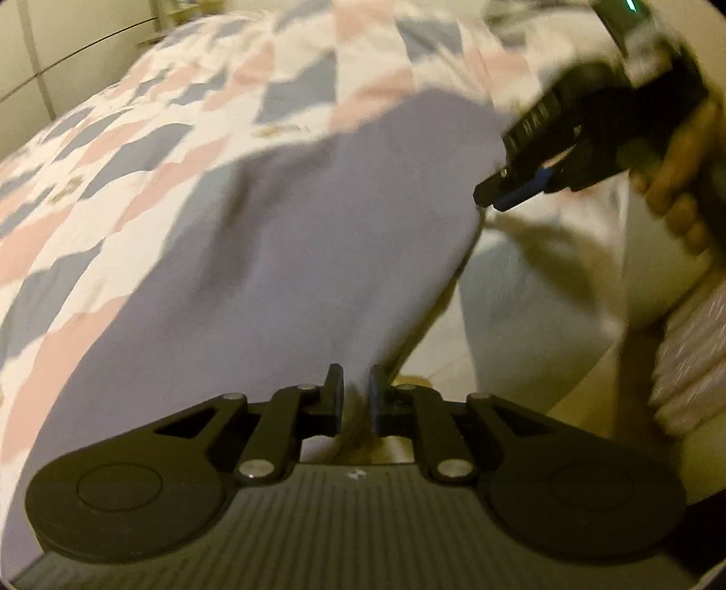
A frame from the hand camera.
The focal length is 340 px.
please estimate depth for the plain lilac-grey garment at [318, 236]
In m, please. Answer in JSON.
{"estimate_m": 0.218}
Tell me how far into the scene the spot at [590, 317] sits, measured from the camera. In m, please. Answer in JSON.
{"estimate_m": 0.175}
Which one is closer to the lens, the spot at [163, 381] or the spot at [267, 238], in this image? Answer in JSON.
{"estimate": "spot at [163, 381]"}
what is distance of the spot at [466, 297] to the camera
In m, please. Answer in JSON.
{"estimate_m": 0.188}
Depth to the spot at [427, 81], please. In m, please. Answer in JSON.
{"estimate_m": 0.387}
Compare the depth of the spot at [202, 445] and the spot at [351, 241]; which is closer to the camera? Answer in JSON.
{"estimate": "spot at [202, 445]"}
